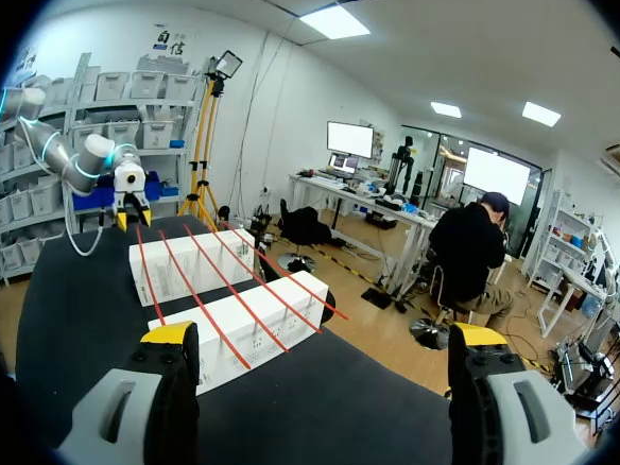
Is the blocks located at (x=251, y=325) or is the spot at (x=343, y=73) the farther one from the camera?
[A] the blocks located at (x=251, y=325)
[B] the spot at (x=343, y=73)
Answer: B
